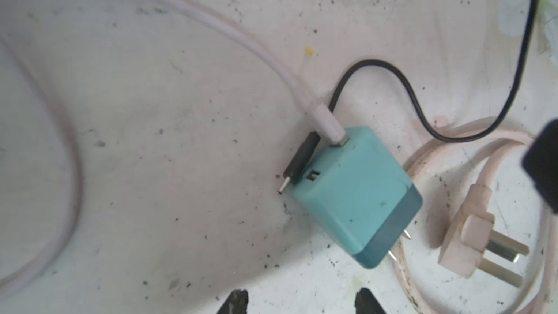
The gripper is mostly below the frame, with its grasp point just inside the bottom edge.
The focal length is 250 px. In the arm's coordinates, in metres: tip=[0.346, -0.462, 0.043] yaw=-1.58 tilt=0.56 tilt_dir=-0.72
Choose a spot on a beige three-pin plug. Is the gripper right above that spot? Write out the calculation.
Beige three-pin plug: at (468, 234)
Where the gripper would land: (279, 276)
Offset right in the image ≈ 0.095 m
Offset up in the image ≈ 0.015 m
Image right, in the arm's axes = (cos(yaw), sin(yaw)) = (cos(-1.58), sin(-1.58)) = (-0.009, -1.000)
Image up, in the arm's axes = (-sin(yaw), cos(yaw)) = (1.000, -0.009)
Move = offset right × image right + offset up × image up = 0.095 × (-0.009, -1.000) + 0.015 × (1.000, -0.009) = (0.014, -0.095) m
Goal = tip + move = (0.346, -0.462) + (0.014, -0.095) = (0.360, -0.557) m
Distance to move = √(0.014² + (-0.095)²) = 0.096 m
Lined up (within 0.02 m)? 0.096 ≥ 0.02, so no
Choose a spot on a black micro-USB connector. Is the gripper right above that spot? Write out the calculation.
Black micro-USB connector: at (300, 162)
Where the gripper would land: (279, 276)
Offset right in the image ≈ 0.008 m
Offset up in the image ≈ 0.051 m
Image right, in the arm's axes = (cos(yaw), sin(yaw)) = (cos(-1.58), sin(-1.58)) = (-0.009, -1.000)
Image up, in the arm's axes = (-sin(yaw), cos(yaw)) = (1.000, -0.009)
Move = offset right × image right + offset up × image up = 0.008 × (-0.009, -1.000) + 0.051 × (1.000, -0.009) = (0.051, -0.008) m
Goal = tip + move = (0.346, -0.462) + (0.051, -0.008) = (0.397, -0.470) m
Distance to move = √(0.051² + (-0.008)²) = 0.052 m
Lined up (within 0.02 m)? 0.052 ≥ 0.02, so no
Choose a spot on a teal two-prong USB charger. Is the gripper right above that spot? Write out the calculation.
Teal two-prong USB charger: at (355, 197)
Where the gripper would land: (279, 276)
Offset right in the image ≈ 0.023 m
Offset up in the image ≈ 0.039 m
Image right, in the arm's axes = (cos(yaw), sin(yaw)) = (cos(-1.58), sin(-1.58)) = (-0.009, -1.000)
Image up, in the arm's axes = (-sin(yaw), cos(yaw)) = (1.000, -0.009)
Move = offset right × image right + offset up × image up = 0.023 × (-0.009, -1.000) + 0.039 × (1.000, -0.009) = (0.039, -0.023) m
Goal = tip + move = (0.346, -0.462) + (0.039, -0.023) = (0.385, -0.485) m
Distance to move = √(0.039² + (-0.023)²) = 0.045 m
Lined up (within 0.02 m)? 0.045 ≥ 0.02, so no
